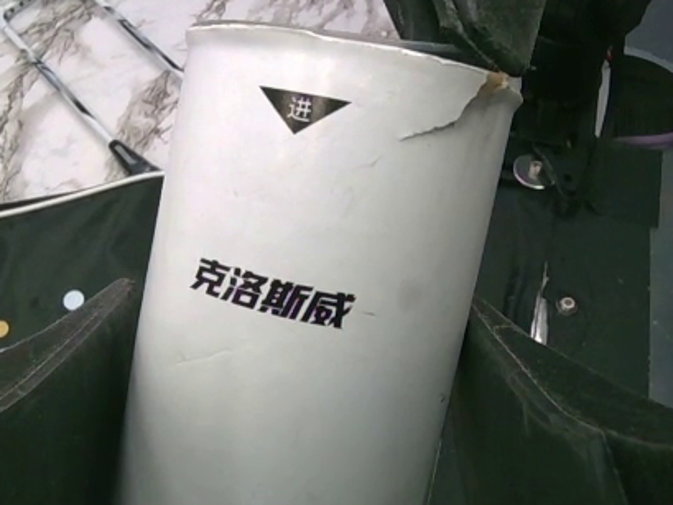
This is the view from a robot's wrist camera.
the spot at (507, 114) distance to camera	10.4 centimetres
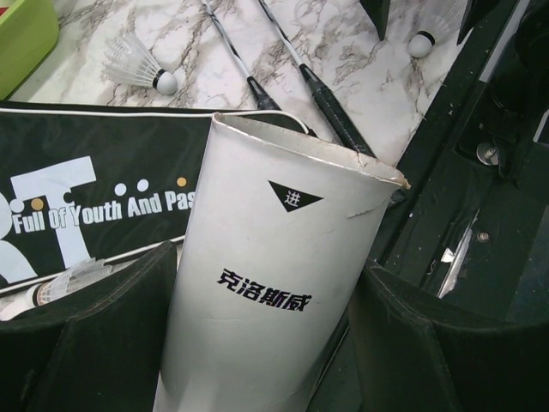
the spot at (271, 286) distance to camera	9.1 centimetres
